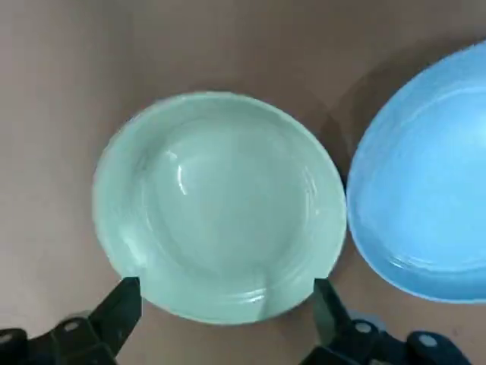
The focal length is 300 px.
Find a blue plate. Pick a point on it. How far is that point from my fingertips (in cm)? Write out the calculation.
Where the fingertips would meet: pixel (228, 282), depth ≈ 15.6 cm
Blue plate: pixel (425, 190), depth ≈ 24.4 cm
Ahead = object depth - fingertip depth = 24.4 - 15.6 = 8.8 cm
Right of the fingertips ≈ 16.0 cm
Down from the fingertips ≈ -4.8 cm
Total distance = √(ahead² + right² + down²) = √(8.8² + 16.0² + (-4.8)²) = 18.9 cm
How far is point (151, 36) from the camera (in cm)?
22.6
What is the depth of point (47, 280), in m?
0.307
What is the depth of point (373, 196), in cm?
24.7
